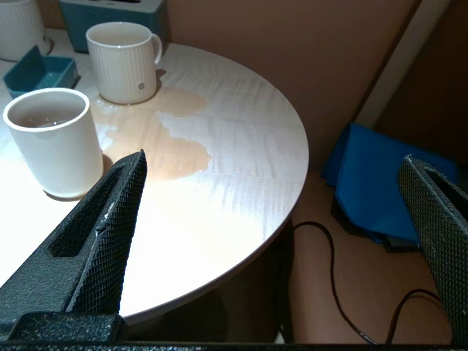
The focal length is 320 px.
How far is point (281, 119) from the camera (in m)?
0.510
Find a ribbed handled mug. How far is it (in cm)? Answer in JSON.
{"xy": [123, 62], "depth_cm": 44.7}
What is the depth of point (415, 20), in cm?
62.6
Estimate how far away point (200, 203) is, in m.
0.368
